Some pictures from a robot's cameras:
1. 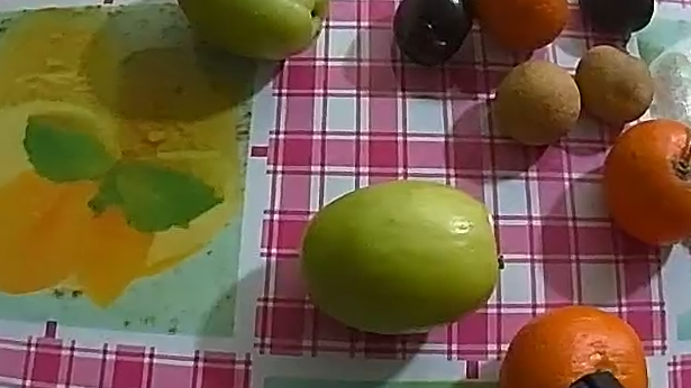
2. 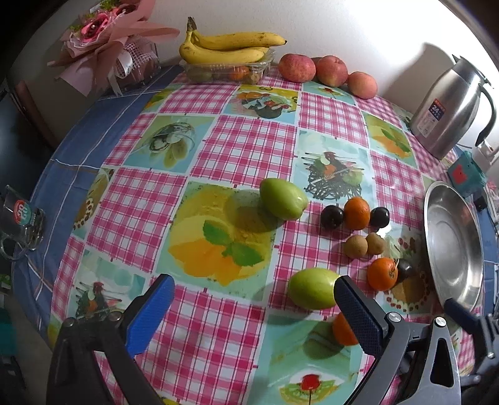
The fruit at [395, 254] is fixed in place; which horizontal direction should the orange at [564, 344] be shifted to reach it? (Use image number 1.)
Left.
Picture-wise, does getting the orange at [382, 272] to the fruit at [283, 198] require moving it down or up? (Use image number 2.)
Up.
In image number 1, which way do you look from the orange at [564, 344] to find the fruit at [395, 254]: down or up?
Up.
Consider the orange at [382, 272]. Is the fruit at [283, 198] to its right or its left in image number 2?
Left.
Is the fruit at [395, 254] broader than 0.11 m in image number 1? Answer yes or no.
No.
